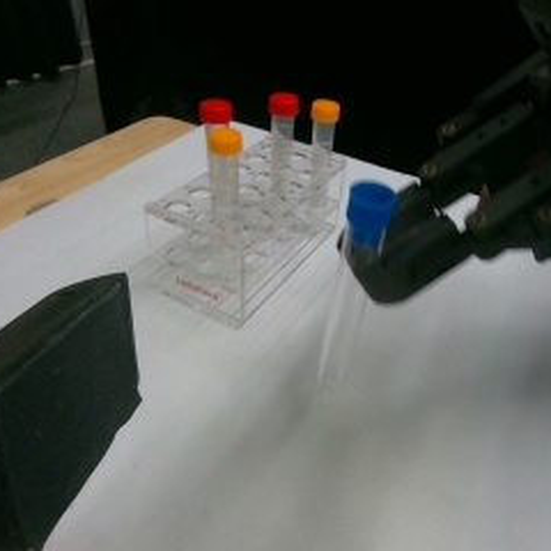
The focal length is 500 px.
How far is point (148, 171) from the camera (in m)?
0.514
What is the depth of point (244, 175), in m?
0.384
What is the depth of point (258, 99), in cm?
124.6
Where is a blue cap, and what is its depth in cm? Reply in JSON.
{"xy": [370, 205], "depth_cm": 16.9}
